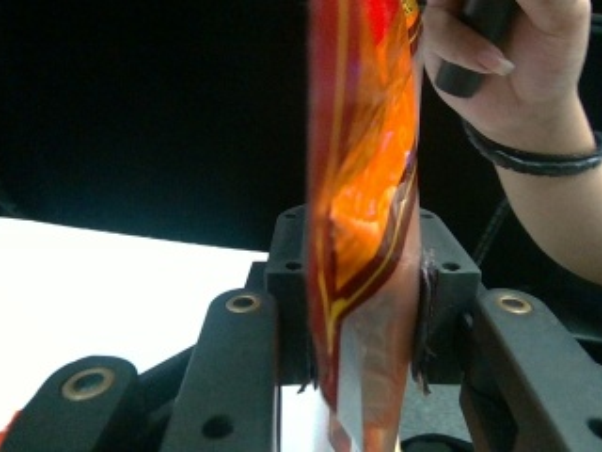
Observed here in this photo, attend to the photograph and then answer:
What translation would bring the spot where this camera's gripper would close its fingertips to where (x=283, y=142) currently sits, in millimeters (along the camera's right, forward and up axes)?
(-62, 1028, 240)

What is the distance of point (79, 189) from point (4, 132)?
266mm

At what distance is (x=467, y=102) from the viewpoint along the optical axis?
0.242 metres

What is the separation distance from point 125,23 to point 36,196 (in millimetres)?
644

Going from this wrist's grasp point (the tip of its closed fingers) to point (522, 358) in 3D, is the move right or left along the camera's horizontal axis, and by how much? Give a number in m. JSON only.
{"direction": "right", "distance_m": 0.018}

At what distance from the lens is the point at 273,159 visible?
1163 millimetres

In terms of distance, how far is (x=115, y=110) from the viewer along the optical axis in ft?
3.922

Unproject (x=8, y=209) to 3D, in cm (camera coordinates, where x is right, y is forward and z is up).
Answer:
(-96.4, 137.6, 5.3)

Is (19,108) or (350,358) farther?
(19,108)

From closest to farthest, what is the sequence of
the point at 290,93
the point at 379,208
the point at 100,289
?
the point at 379,208
the point at 100,289
the point at 290,93

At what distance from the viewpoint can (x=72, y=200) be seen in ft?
4.409

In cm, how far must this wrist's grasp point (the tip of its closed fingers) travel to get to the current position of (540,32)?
16.9

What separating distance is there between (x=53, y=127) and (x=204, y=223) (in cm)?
52.6

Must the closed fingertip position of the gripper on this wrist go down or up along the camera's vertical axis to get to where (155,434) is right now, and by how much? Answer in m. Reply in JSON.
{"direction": "down", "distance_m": 0.022}

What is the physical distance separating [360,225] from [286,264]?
0.063 ft

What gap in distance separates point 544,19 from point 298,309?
198 millimetres

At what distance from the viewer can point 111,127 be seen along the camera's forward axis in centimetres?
121.8

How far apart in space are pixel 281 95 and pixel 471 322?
109.0cm

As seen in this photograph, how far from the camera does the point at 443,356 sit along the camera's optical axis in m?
0.079

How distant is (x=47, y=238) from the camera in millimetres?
522

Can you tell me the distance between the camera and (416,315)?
0.259 ft

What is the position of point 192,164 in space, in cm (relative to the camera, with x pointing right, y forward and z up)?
(-31.7, 121.4, 18.0)

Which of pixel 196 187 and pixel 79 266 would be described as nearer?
pixel 79 266

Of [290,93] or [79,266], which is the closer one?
[79,266]

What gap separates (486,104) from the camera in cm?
23.7

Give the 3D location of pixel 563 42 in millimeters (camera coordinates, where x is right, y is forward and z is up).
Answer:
(130, 196, 91)

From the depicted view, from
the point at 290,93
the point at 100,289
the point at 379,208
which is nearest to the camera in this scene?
the point at 379,208
